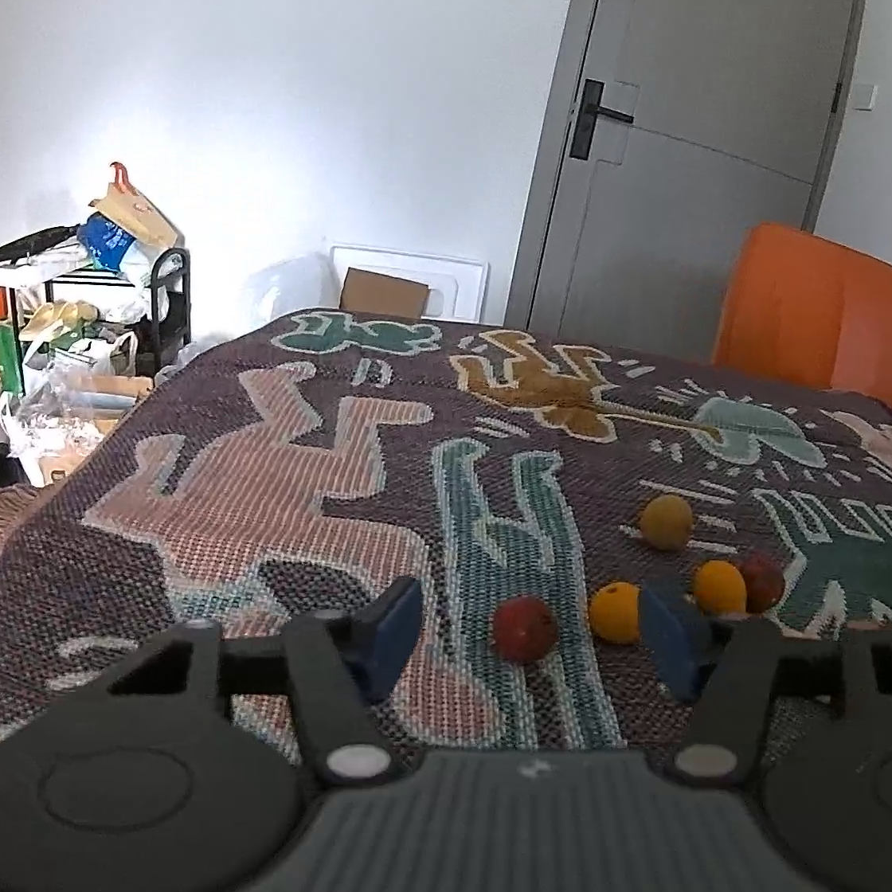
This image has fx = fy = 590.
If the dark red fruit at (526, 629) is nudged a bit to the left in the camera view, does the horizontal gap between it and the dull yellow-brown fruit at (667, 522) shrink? no
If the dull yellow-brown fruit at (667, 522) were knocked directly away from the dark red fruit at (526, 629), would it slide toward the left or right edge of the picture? right
